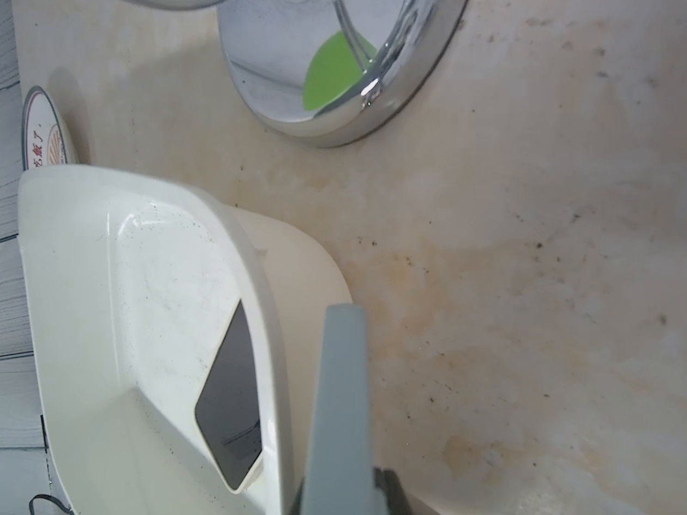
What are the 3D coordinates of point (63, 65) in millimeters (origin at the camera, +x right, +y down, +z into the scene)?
(-333, -213, 446)

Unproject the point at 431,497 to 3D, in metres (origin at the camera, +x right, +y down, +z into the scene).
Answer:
(0.043, 0.110, 0.178)

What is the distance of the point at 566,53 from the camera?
125 millimetres

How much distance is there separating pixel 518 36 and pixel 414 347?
125 millimetres

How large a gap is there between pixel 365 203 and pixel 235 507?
262 mm

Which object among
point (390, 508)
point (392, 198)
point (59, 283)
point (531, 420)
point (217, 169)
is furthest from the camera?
point (59, 283)

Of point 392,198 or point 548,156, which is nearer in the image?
point 548,156

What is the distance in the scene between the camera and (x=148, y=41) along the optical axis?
31.5 centimetres

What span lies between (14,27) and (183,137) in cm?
48.8

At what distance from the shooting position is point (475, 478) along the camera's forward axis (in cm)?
16.2

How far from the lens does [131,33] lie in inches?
13.09

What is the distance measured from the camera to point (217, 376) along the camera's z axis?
254 mm

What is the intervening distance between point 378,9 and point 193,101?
0.183 m

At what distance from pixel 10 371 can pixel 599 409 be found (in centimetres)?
90.9

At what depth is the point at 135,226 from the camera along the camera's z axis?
1.145ft

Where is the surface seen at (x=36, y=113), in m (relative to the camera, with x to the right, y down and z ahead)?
(-0.381, -0.166, 0.465)

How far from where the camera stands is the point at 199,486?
32.5cm

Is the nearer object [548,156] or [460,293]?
[548,156]

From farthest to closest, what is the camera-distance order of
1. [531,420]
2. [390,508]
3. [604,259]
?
[531,420]
[604,259]
[390,508]

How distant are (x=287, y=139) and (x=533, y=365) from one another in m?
0.166

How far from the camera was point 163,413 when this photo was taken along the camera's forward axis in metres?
0.364

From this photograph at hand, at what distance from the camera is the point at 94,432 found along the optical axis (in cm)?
36.8

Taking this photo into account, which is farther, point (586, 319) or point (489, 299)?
point (489, 299)
